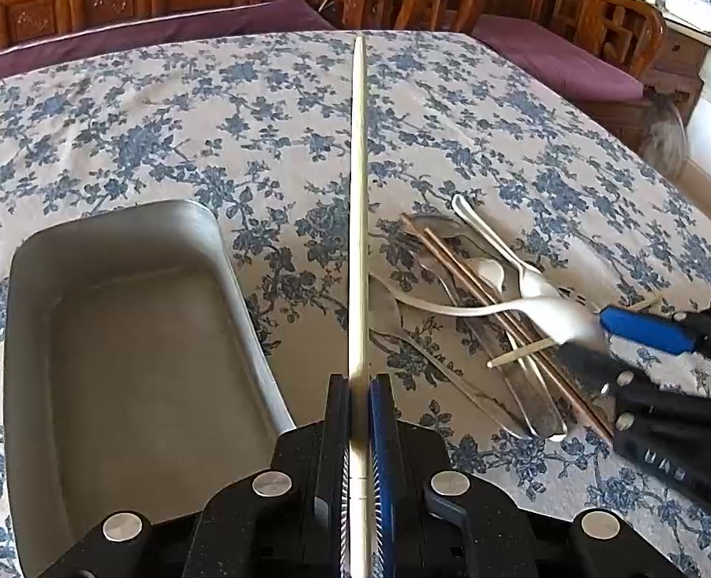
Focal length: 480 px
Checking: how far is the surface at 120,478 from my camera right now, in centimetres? Approx. 20.3 centimetres.
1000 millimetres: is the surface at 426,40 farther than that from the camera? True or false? False.
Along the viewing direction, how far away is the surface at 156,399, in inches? Approx. 9.3 inches.
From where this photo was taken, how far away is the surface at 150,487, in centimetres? Approx. 20.3 centimetres.
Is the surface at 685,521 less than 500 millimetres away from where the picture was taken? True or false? True.
